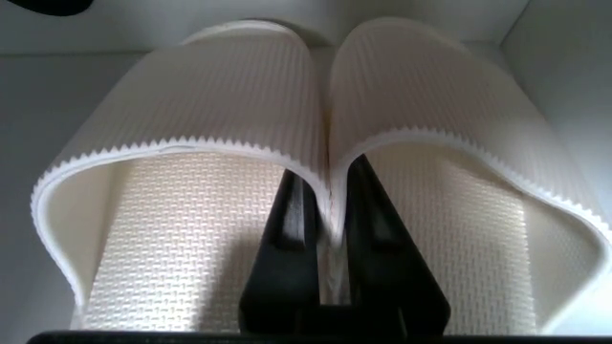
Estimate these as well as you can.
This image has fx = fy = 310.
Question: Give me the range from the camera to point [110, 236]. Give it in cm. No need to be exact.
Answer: Around 13cm.

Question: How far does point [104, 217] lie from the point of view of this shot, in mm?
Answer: 129mm from the camera.

